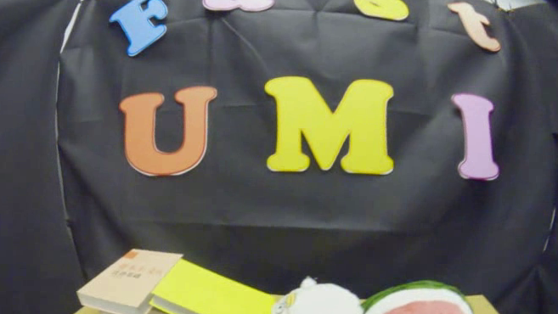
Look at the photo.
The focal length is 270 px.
the point at (x=40, y=166) to the point at (x=67, y=68) straight line (inches) = 17.1
the point at (x=166, y=40) observed depth (inches) = 31.1
sensor-to-point at (x=67, y=68) distance (inches) = 29.2
the point at (x=40, y=166) depth estimate (inches) = 26.3
the point at (x=273, y=210) camera depth (inches) = 29.2
distance from camera to the point at (x=403, y=103) (inches) = 29.1
the point at (x=318, y=311) camera depth (inches) = 17.6
point-to-point distance the point at (x=318, y=311)–the point at (x=273, y=210) (inches) = 13.9
